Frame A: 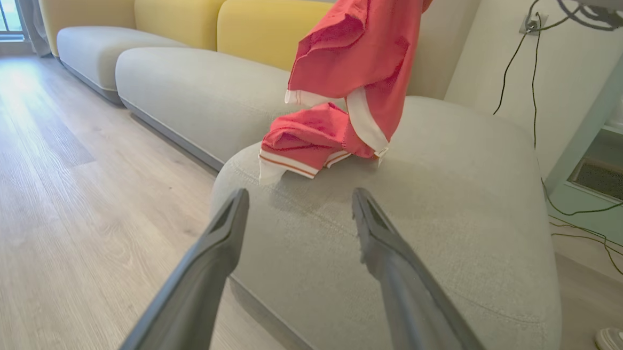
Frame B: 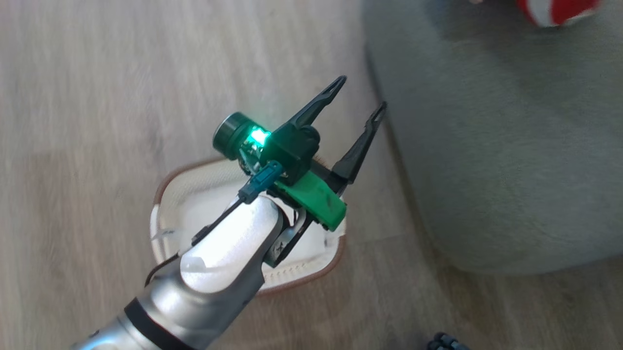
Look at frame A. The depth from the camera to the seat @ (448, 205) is 15.0 inches.
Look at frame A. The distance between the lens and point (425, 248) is 12.8 inches.
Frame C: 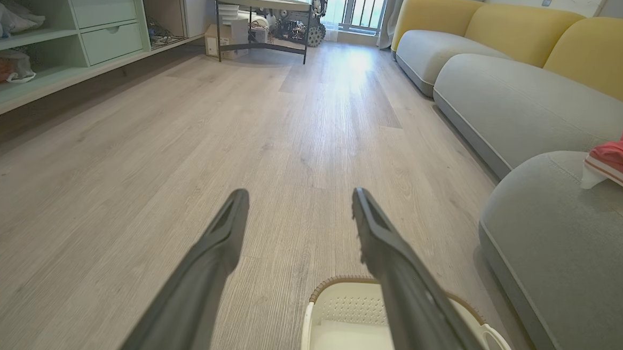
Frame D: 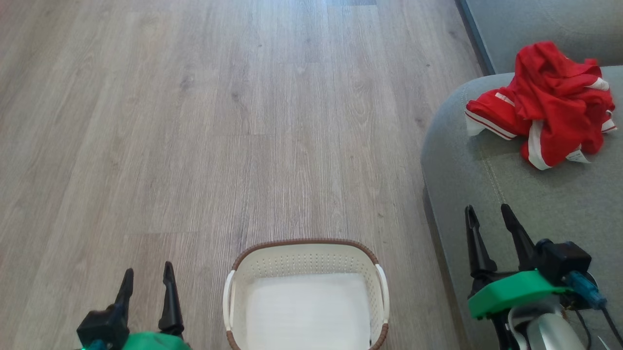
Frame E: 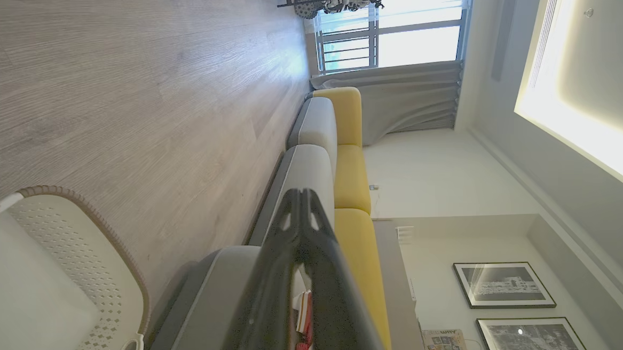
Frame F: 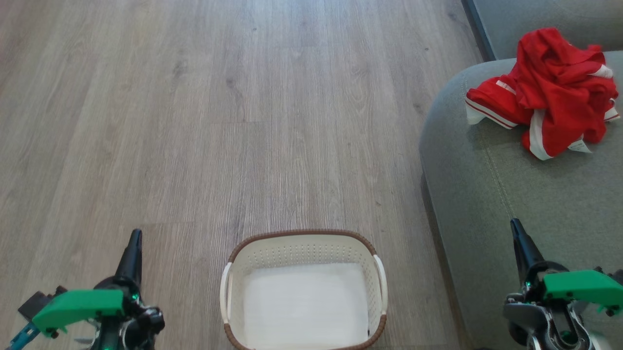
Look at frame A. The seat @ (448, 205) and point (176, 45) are 66.4 inches apart.
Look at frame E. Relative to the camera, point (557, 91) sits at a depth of 99.1 inches.
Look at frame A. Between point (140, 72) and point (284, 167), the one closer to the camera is point (284, 167).
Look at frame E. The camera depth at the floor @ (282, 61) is 81.1 inches.
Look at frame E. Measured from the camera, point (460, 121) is 145.5 inches away.
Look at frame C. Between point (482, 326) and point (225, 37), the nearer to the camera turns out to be point (482, 326).
